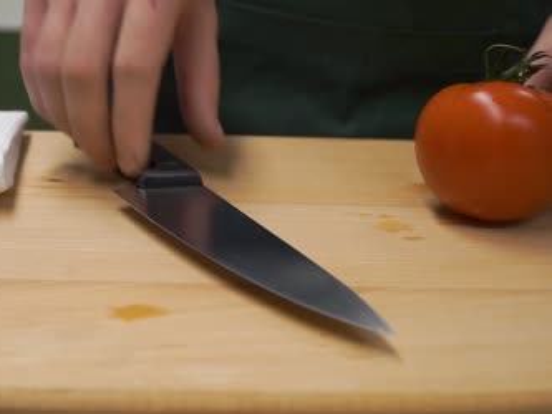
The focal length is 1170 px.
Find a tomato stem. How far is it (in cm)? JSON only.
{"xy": [514, 67], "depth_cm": 59.8}
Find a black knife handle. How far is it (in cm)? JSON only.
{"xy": [168, 171], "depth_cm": 60.4}
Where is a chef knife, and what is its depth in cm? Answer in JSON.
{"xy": [239, 240], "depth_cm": 53.4}
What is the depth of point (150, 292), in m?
0.511
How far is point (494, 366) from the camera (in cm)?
46.8
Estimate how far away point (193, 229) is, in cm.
54.7
